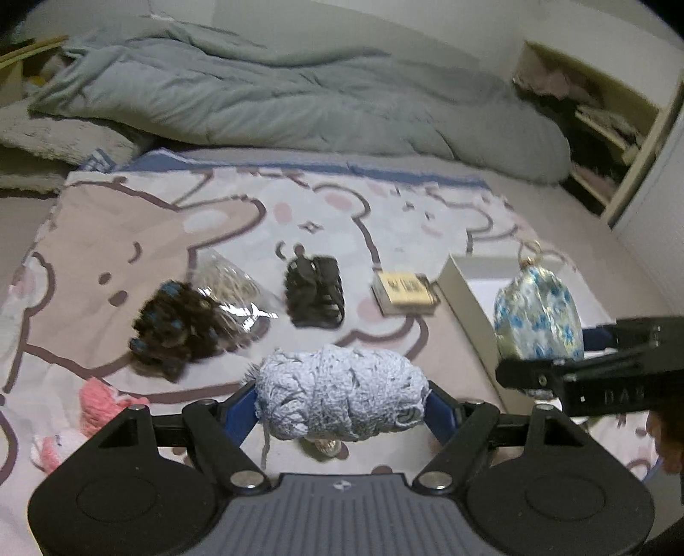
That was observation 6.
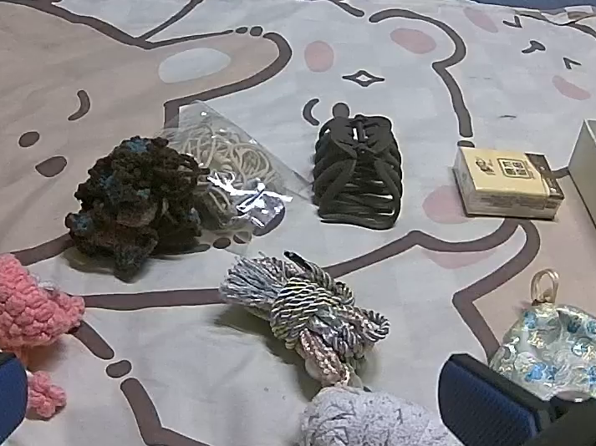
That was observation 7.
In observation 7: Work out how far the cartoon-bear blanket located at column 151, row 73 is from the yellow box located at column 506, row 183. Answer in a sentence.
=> The vector from the cartoon-bear blanket located at column 151, row 73 to the yellow box located at column 506, row 183 has a length of 322 millimetres.
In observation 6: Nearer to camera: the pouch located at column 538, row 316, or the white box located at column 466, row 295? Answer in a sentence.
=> In the comparison between the pouch located at column 538, row 316 and the white box located at column 466, row 295, the closer to the camera is the pouch.
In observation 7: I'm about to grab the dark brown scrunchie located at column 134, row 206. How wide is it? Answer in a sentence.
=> From the image, the width of the dark brown scrunchie located at column 134, row 206 is estimated at 85 millimetres.
